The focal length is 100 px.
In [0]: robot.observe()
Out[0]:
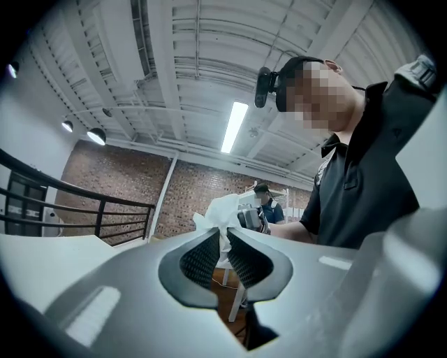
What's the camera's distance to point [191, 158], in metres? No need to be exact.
3.0
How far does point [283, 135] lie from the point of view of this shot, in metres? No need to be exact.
2.2
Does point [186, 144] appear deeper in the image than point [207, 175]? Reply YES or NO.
NO.
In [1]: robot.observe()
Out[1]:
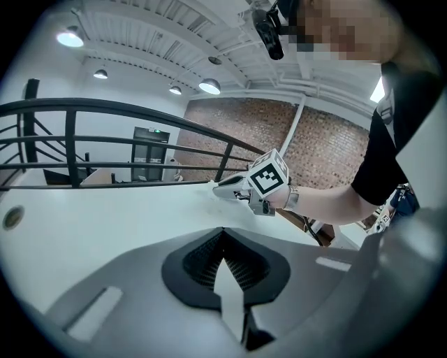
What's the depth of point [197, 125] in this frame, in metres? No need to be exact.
0.8
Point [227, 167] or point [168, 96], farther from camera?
point [168, 96]
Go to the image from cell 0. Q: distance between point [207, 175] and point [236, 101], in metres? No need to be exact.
2.1
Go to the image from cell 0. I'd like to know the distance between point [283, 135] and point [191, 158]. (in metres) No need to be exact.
2.5
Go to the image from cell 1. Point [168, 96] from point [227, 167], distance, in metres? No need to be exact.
4.9
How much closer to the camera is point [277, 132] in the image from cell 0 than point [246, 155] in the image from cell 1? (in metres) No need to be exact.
0.8
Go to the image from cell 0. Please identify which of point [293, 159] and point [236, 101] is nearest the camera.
point [236, 101]
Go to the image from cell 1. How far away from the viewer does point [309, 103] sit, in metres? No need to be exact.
1.7
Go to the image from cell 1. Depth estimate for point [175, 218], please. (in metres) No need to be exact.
0.2
